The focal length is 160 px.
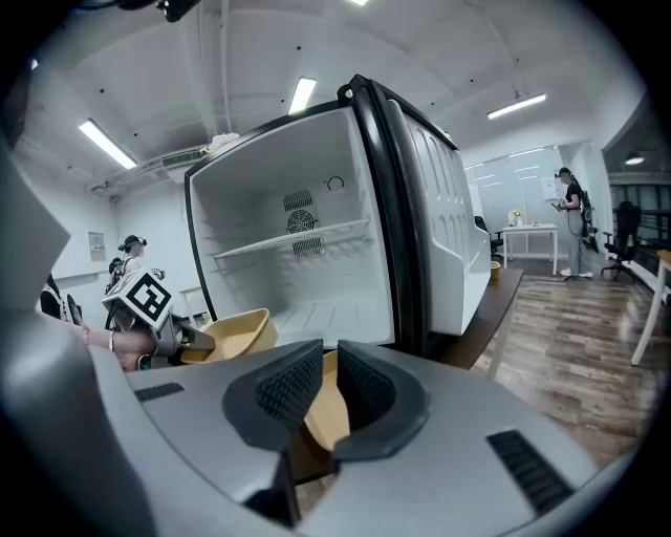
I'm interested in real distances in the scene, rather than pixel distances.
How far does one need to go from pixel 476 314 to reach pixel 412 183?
387 millimetres

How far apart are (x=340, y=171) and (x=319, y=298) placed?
387 mm

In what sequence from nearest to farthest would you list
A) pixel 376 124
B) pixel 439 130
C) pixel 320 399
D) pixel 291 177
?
pixel 376 124 < pixel 320 399 < pixel 439 130 < pixel 291 177

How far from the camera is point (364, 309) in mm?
388

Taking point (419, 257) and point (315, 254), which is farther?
point (315, 254)

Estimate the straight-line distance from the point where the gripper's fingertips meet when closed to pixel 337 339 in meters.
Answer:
0.211

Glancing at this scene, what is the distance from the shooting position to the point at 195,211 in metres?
0.285

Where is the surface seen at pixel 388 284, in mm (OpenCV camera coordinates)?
(87, 34, 245)

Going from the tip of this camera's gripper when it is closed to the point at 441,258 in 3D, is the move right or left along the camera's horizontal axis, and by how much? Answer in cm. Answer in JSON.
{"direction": "right", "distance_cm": 15.2}

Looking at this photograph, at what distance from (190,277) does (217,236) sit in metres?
2.329

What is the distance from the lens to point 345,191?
0.427 metres

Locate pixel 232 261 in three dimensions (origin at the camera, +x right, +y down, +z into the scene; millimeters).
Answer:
(-273, -5, 382)

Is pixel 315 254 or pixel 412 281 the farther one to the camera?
pixel 315 254

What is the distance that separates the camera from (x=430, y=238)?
0.634ft

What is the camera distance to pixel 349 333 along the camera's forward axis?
308 mm

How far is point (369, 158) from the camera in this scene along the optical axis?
21.4 centimetres

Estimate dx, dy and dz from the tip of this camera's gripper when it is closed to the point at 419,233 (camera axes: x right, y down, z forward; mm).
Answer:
(118, -92, 82)

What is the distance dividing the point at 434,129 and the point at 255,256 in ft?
2.005

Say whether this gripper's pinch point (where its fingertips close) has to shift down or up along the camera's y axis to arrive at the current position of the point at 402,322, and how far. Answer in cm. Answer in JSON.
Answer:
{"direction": "down", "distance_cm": 3.8}

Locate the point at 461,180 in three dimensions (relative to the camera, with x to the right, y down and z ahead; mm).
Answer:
(366, -237, 349)

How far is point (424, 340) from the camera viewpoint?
0.211 m

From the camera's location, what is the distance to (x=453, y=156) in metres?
0.338

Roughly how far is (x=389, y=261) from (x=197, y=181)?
1.472ft

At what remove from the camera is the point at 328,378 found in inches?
10.03

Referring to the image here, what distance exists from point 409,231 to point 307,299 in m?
0.390

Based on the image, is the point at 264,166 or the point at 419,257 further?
the point at 264,166

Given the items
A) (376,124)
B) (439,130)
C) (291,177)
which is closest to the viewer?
(376,124)
